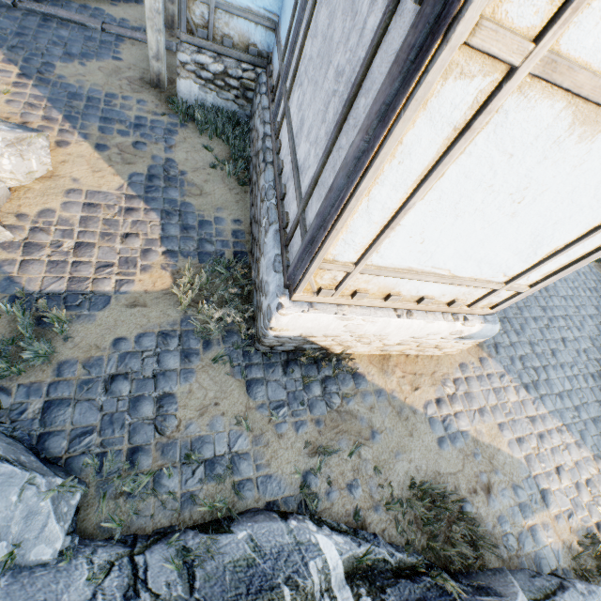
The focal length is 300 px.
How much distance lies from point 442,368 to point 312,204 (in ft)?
11.7

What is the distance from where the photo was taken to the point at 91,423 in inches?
119

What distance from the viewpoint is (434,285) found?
3.41 m

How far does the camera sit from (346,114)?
2217 mm

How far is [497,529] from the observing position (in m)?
3.83

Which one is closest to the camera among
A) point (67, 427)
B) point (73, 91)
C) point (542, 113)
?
point (542, 113)

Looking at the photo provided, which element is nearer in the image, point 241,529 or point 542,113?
point 542,113

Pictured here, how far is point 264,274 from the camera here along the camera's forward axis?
11.9ft

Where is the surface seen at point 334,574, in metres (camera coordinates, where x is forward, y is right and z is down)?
(2.91, 0.33, 2.65)

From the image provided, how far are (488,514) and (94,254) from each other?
240 inches

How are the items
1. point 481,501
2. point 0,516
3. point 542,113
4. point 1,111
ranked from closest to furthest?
point 542,113, point 0,516, point 481,501, point 1,111

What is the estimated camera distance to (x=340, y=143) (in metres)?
2.32

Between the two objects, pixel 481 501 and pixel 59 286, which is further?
pixel 481 501

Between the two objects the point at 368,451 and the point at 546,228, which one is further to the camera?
the point at 368,451

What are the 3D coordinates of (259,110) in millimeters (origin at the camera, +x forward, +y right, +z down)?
(5078, -690, -3214)

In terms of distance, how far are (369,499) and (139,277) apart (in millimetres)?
3939

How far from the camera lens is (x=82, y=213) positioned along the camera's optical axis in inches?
161

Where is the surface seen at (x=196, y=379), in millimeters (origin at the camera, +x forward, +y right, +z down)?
(3539, -1222, 935)

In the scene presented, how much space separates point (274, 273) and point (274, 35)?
15.4ft

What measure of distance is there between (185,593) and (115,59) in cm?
844

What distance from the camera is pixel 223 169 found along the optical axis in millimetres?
5367

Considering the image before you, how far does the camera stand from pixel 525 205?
94.3 inches

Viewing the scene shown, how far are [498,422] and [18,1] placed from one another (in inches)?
451
